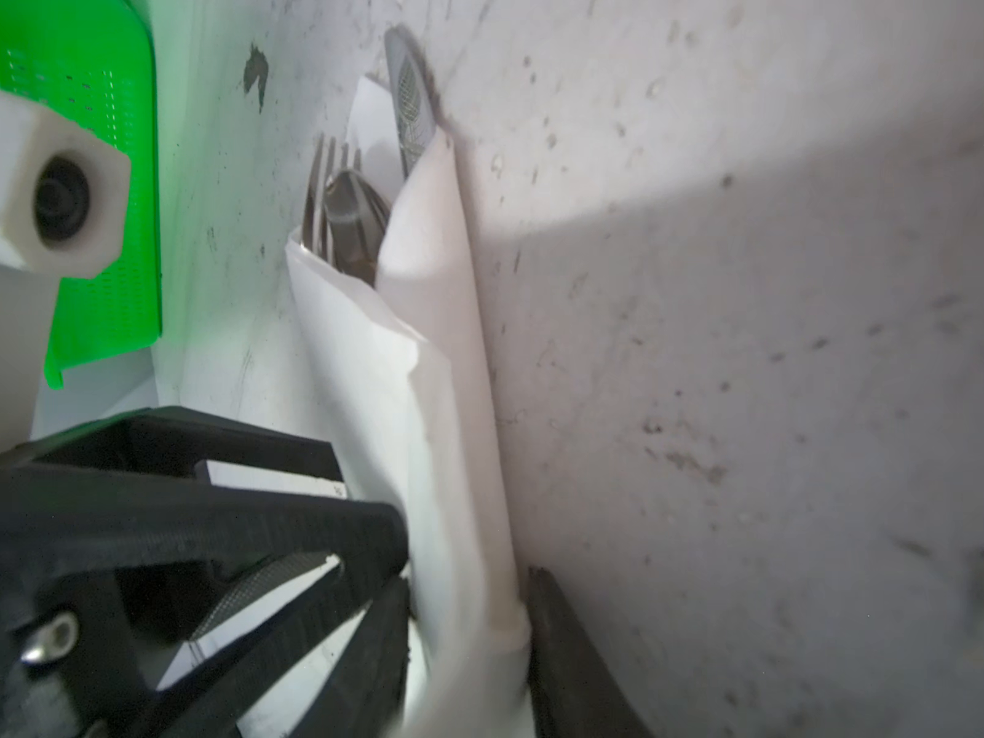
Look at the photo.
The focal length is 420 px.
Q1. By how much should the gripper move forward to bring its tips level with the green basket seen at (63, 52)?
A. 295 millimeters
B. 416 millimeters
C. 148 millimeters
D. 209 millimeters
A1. A

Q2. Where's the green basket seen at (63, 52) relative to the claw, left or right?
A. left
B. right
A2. A

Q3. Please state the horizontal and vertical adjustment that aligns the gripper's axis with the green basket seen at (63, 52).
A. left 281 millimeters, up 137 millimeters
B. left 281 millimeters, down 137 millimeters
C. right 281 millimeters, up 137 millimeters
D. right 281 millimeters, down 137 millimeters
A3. A

